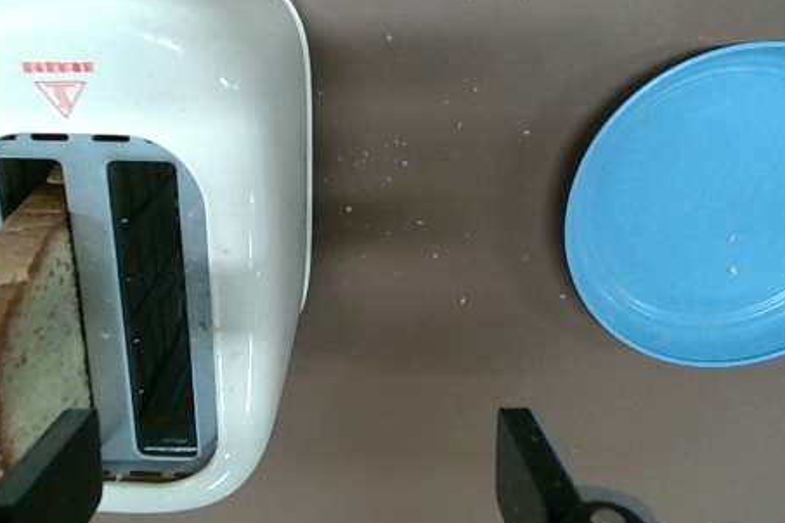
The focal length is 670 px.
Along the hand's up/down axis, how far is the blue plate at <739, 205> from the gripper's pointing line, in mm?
up 20 millimetres
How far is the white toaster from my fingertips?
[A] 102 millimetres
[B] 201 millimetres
[A] 102 millimetres
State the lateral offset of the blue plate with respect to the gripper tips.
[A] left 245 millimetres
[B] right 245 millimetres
[B] right 245 millimetres
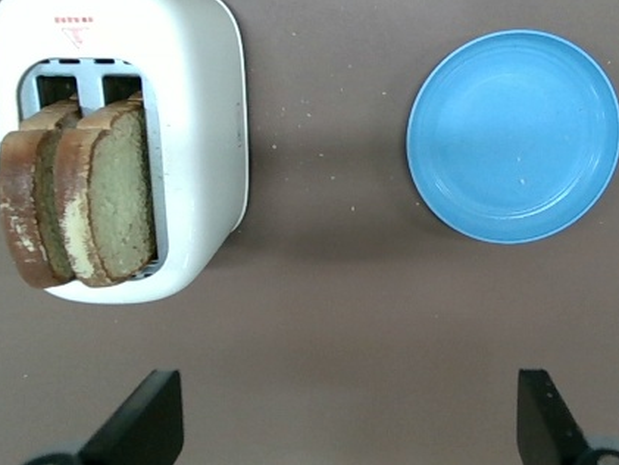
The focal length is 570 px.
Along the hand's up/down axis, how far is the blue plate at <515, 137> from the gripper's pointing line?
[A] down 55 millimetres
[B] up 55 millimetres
[B] up 55 millimetres
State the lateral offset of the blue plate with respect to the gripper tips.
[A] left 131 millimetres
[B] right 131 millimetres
[B] right 131 millimetres
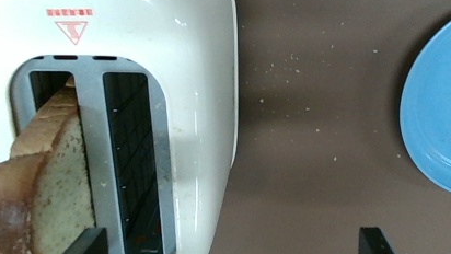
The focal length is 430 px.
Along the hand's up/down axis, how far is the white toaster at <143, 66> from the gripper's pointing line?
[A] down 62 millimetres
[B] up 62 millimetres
[B] up 62 millimetres
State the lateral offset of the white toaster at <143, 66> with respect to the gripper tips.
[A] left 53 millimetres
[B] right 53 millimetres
[A] left 53 millimetres
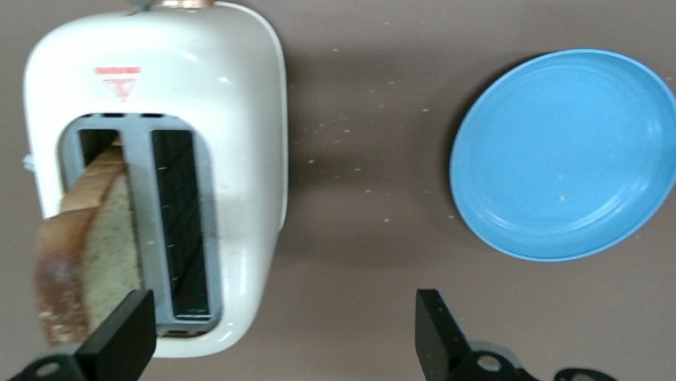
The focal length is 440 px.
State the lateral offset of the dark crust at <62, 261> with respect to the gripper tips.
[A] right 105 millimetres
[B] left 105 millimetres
[B] left 105 millimetres
